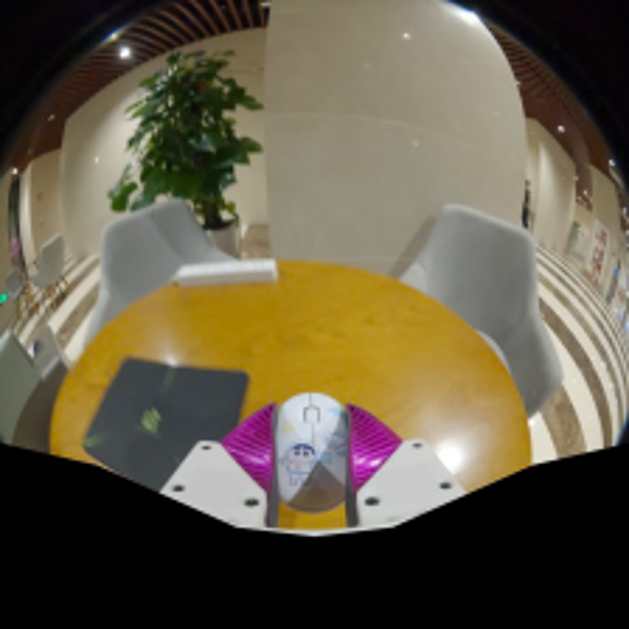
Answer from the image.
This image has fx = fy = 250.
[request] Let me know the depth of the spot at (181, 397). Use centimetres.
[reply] 28.4 cm
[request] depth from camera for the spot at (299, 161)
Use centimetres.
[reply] 78.7 cm
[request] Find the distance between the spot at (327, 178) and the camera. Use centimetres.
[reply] 84.3 cm
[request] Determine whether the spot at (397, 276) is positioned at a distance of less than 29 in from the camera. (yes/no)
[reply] No
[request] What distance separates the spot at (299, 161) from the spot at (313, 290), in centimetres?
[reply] 59.6 cm
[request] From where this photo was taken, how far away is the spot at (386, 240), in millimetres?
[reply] 1036 mm
